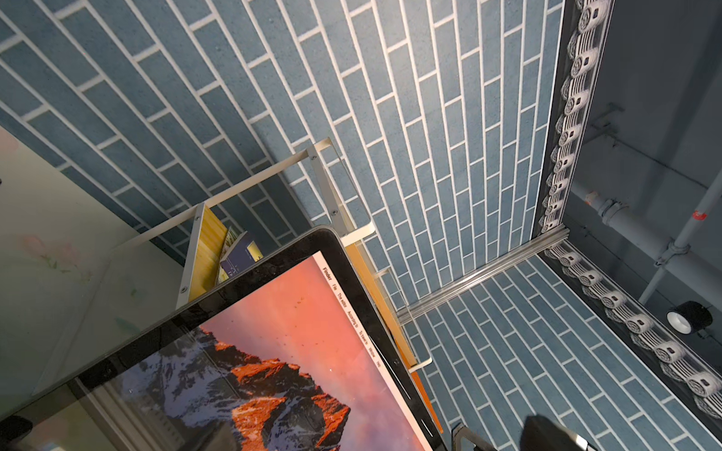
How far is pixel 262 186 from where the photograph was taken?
592 mm

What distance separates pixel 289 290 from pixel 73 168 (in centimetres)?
50.6

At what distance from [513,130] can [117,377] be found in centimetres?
75.2

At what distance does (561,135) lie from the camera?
0.726 meters

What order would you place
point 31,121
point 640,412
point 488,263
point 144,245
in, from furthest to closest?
point 488,263
point 640,412
point 144,245
point 31,121

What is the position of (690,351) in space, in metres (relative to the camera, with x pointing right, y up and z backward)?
(0.791, -0.282, -0.672)

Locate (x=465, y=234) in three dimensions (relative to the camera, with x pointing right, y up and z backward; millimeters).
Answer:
(298, -29, -859)

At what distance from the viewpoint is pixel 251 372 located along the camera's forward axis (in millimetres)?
186

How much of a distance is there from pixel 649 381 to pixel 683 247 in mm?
1767

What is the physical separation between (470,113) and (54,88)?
64.5 centimetres

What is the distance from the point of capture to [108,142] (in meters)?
0.483

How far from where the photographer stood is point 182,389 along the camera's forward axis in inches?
7.05

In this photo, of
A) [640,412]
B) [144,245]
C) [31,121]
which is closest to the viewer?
[31,121]

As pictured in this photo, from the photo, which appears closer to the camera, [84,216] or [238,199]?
[84,216]

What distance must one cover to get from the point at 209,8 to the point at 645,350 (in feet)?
3.593

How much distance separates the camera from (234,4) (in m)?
0.433

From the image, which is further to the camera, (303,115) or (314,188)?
(314,188)

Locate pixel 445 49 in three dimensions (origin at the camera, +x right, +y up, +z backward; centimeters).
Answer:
(14.5, 27.7, -53.6)

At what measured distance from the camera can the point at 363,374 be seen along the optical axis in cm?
20.8

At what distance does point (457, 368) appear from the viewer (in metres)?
0.851

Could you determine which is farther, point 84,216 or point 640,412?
point 640,412

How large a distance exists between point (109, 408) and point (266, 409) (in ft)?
0.280

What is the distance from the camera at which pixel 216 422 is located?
0.189m
